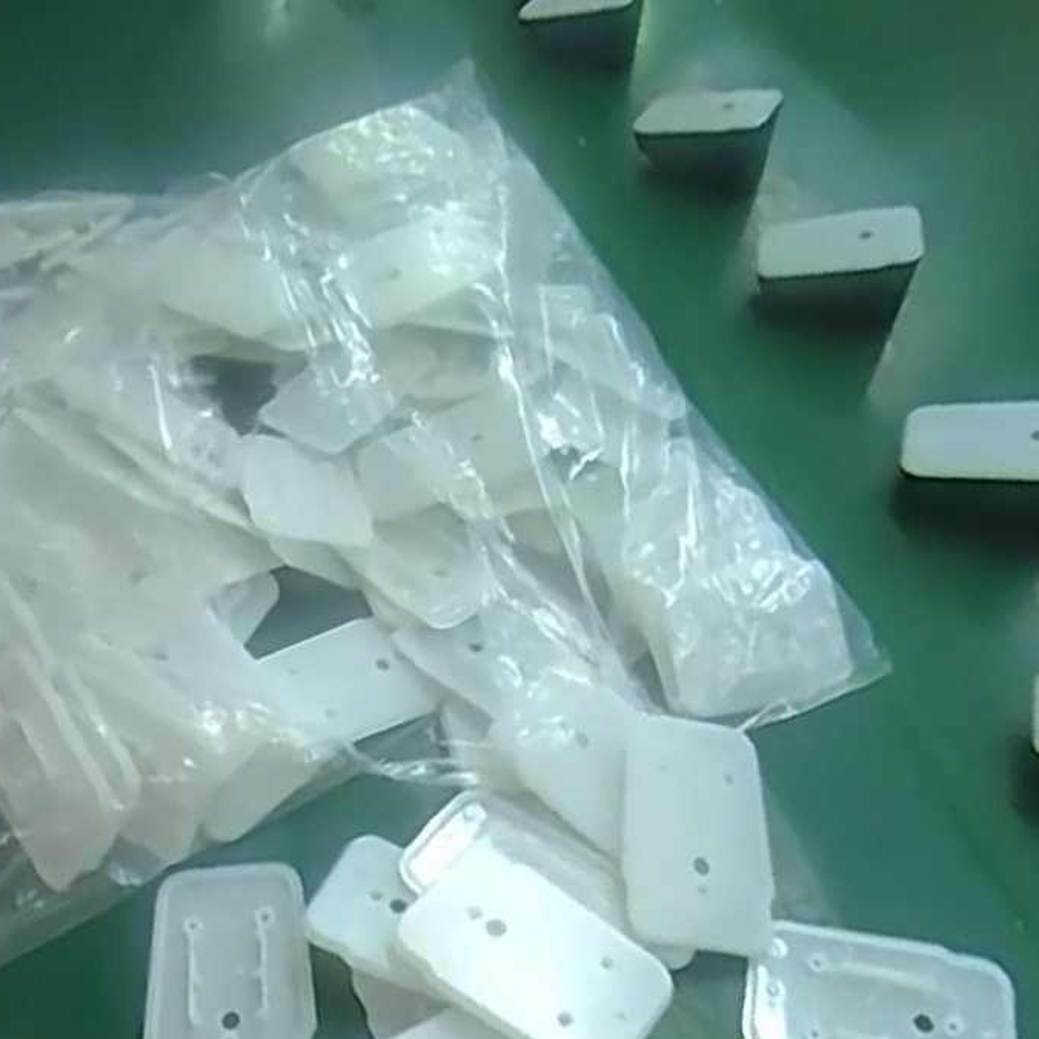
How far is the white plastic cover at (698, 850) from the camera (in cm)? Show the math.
Edge pixels: (702, 721), (695, 947)
Physical span ≈ 6.5 cm
Apparent span = √((702 - 695)² + (947 - 721)²) = 226 px
Focal length ≈ 1200 px
Distance from the camera = focal length · physical span / apparent span = 1200 · 6.5 / 226 = 34.5 cm
